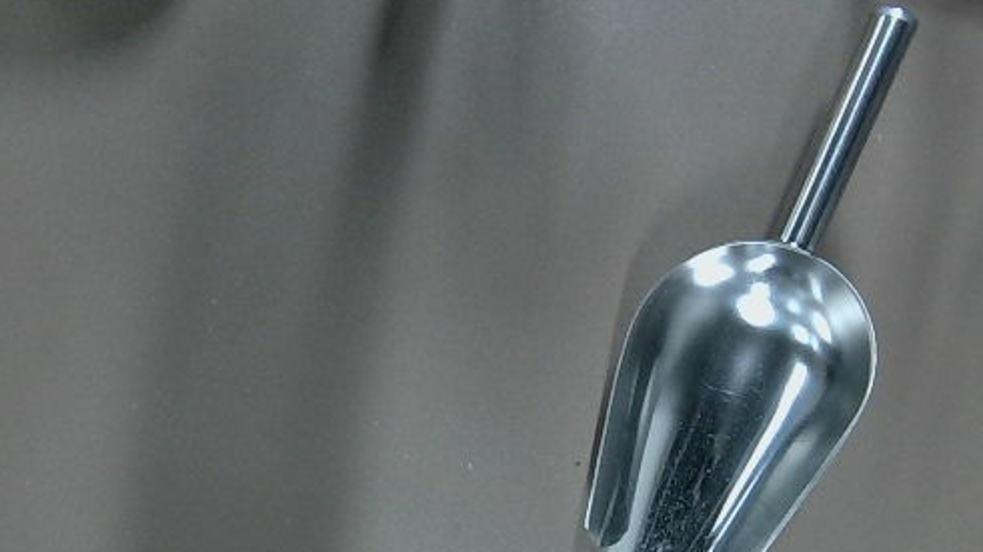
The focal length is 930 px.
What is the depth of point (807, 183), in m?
0.352
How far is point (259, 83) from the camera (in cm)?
37.9
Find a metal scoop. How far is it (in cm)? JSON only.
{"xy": [741, 391], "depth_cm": 37.2}
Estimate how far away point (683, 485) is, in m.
0.378
